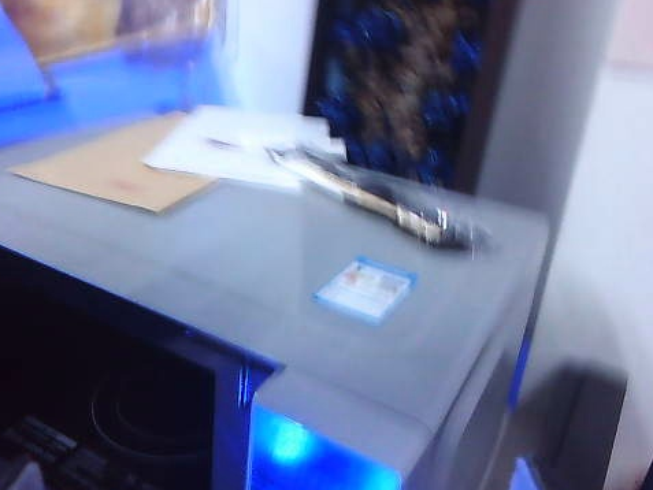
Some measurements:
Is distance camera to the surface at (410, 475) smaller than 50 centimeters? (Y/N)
Y
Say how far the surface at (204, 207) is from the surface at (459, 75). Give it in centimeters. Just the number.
35.8
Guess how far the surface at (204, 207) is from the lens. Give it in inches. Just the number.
18.9
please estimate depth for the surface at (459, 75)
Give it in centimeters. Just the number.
68.8
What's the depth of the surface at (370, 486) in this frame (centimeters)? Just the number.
27.9
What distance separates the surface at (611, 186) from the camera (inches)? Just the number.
23.0
